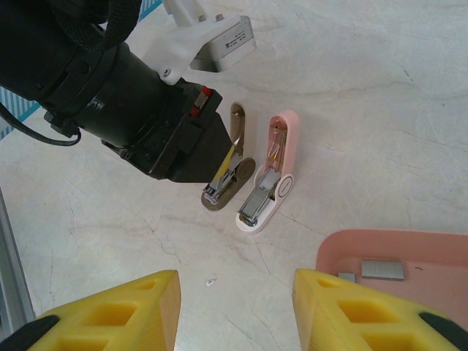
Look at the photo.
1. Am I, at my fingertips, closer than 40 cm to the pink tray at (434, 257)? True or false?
True
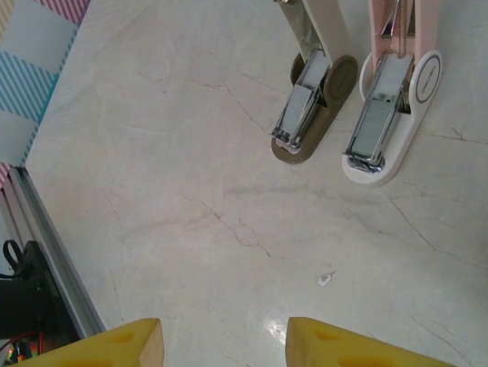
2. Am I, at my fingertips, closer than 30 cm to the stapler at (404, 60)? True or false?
True
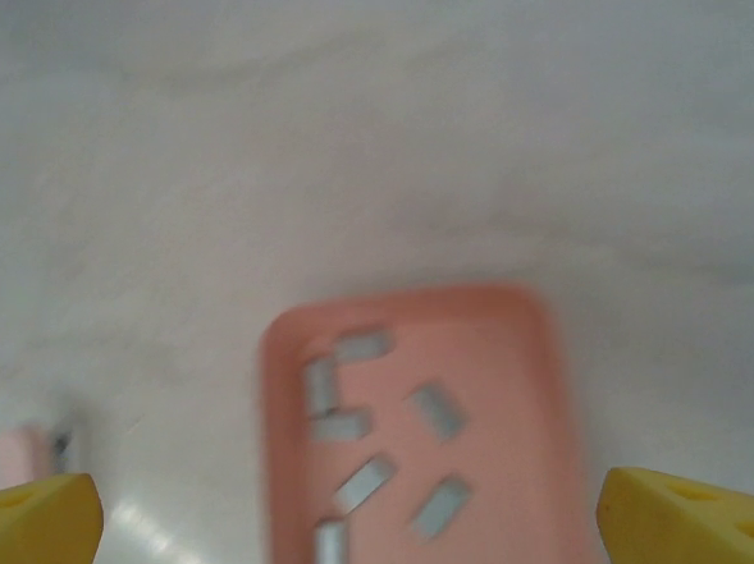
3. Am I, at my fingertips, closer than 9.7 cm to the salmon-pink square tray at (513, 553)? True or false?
False
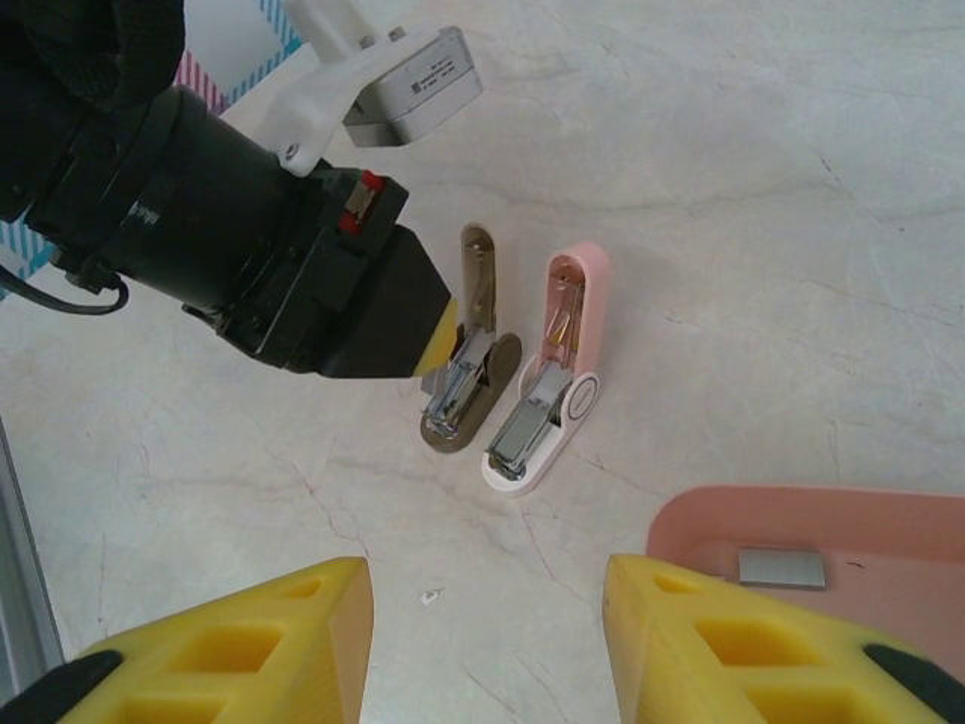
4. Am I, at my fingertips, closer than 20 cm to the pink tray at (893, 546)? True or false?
True
